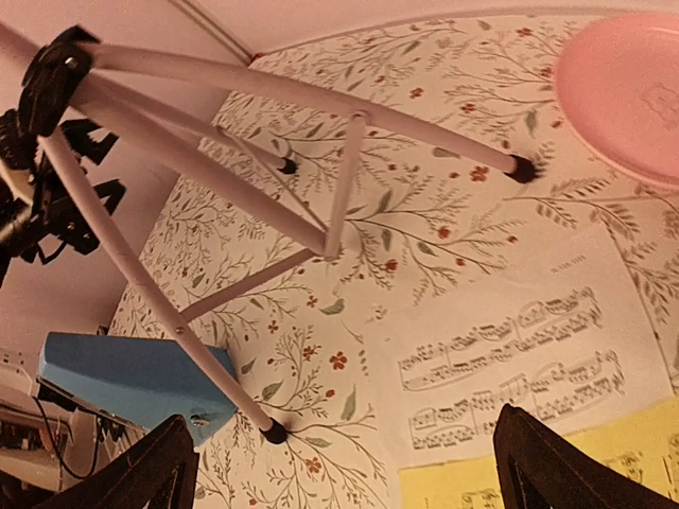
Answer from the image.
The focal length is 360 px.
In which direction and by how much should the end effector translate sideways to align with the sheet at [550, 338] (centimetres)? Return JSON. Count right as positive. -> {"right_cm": 13.8}
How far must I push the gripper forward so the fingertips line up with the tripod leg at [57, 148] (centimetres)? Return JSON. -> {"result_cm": 7.8}
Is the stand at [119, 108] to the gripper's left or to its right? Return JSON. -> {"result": "left"}
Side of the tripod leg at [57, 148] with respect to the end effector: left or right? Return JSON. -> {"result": "left"}
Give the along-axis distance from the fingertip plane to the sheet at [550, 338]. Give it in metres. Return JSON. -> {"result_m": 0.101}
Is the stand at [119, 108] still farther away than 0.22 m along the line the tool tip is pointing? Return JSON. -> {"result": false}
